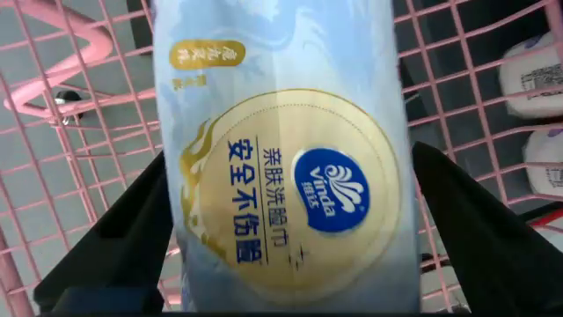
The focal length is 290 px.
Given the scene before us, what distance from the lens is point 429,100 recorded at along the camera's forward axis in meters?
0.285

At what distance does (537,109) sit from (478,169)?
0.228 feet

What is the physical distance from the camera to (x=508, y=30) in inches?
10.61

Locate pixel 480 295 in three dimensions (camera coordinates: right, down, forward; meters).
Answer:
(0.057, 0.037, 0.080)

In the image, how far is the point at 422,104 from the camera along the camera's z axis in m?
0.290

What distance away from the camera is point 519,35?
26.9 centimetres

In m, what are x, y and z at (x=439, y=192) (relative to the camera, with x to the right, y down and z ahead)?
(0.056, 0.010, 0.101)

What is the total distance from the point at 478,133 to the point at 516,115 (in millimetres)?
32

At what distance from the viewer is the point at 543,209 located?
284 millimetres

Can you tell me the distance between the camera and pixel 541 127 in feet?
0.779

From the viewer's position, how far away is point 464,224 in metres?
0.088

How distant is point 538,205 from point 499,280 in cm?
29.3

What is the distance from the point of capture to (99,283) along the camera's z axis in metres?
0.068

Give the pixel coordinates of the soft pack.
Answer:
(281, 176)

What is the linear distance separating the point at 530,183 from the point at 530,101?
0.077 metres
